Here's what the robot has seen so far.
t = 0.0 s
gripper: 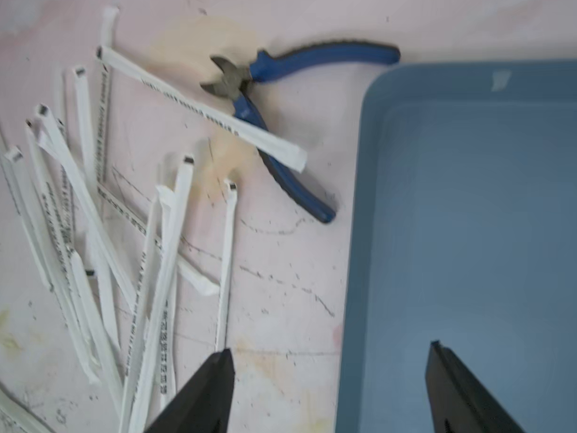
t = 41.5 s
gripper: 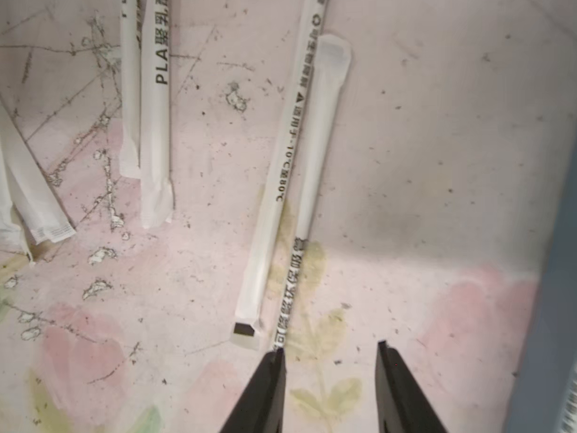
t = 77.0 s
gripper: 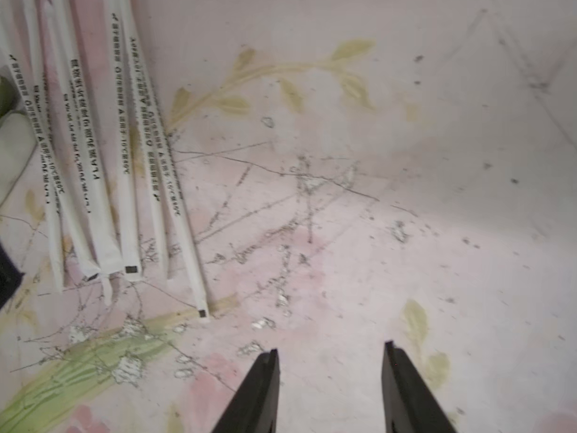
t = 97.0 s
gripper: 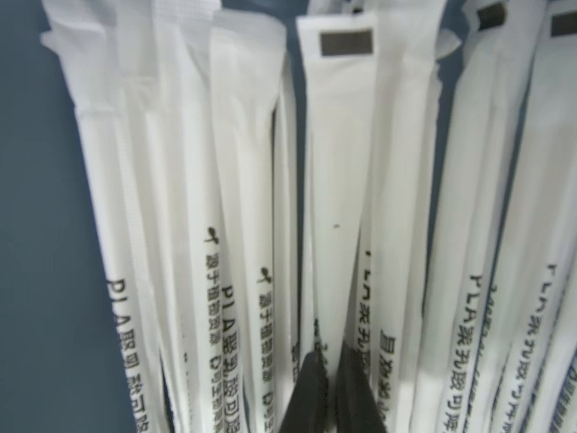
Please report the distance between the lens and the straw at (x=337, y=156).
77 mm

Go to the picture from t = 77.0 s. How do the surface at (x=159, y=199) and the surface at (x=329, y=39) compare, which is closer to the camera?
the surface at (x=329, y=39)

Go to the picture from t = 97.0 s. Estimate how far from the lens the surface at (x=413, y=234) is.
83 mm

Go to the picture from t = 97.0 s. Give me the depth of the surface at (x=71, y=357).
103 mm

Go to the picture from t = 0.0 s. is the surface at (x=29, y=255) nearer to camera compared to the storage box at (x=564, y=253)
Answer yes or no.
no

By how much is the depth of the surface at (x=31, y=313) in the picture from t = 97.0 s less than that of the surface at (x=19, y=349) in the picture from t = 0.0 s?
257 mm

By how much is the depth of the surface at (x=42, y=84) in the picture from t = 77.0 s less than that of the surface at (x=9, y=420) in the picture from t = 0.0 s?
72 mm

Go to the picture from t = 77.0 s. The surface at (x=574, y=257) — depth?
161 mm

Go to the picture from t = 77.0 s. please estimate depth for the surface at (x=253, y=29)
214 mm

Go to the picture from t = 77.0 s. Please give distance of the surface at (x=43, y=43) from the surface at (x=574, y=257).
404 mm

